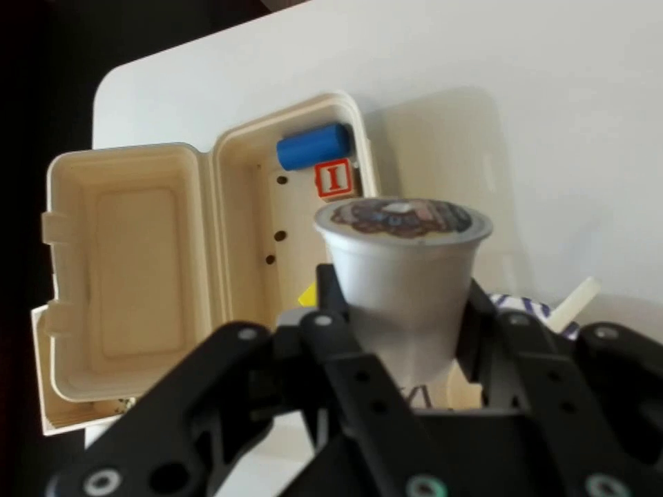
The surface at 179,70 and the small white cup seen at 406,276: which one is nearer to the camera?
Answer:
the small white cup seen at 406,276
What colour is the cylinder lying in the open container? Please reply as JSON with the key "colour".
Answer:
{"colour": "blue"}
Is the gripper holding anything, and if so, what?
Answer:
Yes, it is holding a small white cup-shaped pod with a printed lid.
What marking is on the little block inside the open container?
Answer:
It has a red letter I inside a red square border.
